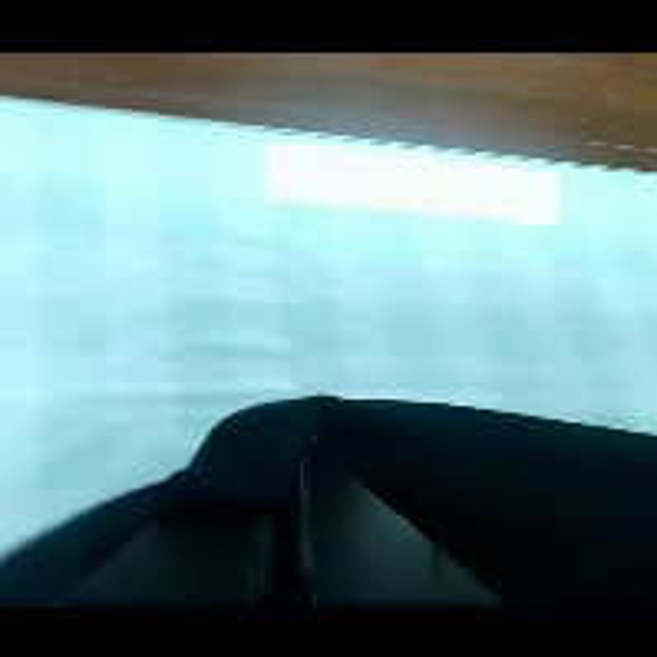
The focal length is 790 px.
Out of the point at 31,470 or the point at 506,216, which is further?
the point at 506,216

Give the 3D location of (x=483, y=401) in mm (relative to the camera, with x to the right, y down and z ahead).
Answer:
(109, 51, 563)

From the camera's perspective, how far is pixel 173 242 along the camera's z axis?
1.724 feet

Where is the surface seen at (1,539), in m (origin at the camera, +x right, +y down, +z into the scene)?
(-0.172, 0.112, 0.409)

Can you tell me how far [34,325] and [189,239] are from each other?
0.120 metres

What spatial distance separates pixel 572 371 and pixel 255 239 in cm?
25.8

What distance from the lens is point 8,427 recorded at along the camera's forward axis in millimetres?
433

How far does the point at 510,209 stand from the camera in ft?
2.134

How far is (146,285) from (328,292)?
0.414 ft

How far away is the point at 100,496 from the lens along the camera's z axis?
436 millimetres

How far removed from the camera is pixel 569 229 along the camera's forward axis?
666 millimetres

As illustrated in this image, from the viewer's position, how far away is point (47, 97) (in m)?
0.535

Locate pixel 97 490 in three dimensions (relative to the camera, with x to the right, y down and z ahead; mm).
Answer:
(-129, 91, 437)

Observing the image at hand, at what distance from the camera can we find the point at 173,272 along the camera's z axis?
515 mm

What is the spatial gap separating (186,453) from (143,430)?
0.029 meters

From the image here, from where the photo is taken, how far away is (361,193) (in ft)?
1.970

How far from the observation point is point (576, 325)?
0.626m

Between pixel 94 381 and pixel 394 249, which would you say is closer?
pixel 94 381

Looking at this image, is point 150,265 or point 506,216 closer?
point 150,265

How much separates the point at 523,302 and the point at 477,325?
0.051 m

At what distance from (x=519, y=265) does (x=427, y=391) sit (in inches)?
5.85
